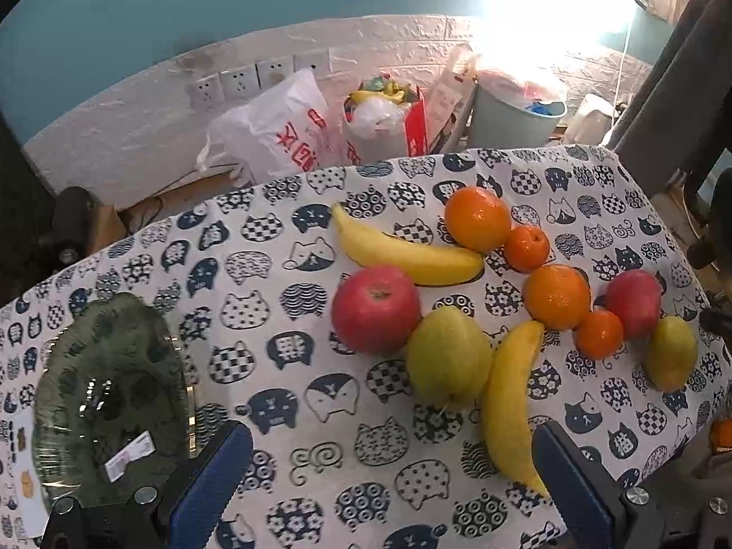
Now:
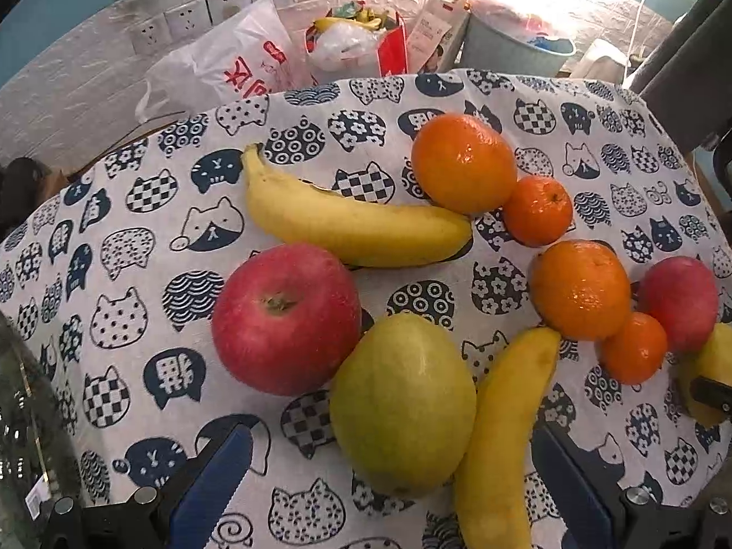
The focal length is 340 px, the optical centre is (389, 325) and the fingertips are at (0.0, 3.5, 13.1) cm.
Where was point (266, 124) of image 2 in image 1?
[344, 188]
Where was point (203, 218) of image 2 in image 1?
[305, 250]
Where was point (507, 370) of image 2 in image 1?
[511, 346]
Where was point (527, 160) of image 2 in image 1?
[520, 214]
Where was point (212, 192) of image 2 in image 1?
[309, 232]
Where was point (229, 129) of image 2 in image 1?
[317, 190]
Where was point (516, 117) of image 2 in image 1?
[512, 183]
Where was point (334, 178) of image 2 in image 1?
[393, 229]
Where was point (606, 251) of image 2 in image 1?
[576, 271]
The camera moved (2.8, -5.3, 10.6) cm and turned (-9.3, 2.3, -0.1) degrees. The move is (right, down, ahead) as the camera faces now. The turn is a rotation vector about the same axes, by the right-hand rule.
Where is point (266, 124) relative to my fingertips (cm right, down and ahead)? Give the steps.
Match in image 1: (344, 188)
Lens distortion: too large to triangulate
Depth ≈ 20.1 cm
Right of the camera ≈ -8.8 cm
Down from the camera ≈ -14.4 cm
Offset = (right, down, depth) - fingertips = (-8.8, -14.4, 20.1) - (0.0, 3.5, 13.1) = (-8.8, -17.9, 7.0) cm
If I closed now, would that point be between the fingertips? no
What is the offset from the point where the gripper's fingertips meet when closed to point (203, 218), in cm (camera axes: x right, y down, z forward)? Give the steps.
Match in image 1: (305, 250)
Lens distortion: too large to triangulate
Depth ≈ 18.8 cm
Right of the camera ≈ -12.0 cm
Down from the camera ≈ -6.9 cm
Offset = (right, down, depth) - fingertips = (-12.0, -6.9, 18.8) - (0.0, 3.5, 13.1) = (-12.0, -10.4, 5.7) cm
If I closed now, would that point be between the fingertips? no
